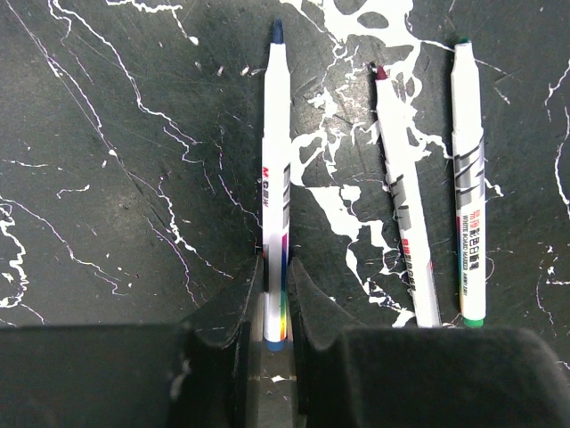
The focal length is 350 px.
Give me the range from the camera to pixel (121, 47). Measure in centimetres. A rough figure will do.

Looks like 11 cm.

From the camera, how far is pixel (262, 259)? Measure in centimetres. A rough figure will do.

About 13 cm from the camera.

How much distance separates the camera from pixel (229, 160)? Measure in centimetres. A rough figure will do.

The depth is 13 cm.

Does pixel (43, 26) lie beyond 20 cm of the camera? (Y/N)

N

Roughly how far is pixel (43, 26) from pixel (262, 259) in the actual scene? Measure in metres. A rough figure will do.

Just about 0.10 m.

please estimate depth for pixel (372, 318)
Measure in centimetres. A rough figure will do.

About 17 cm from the camera.

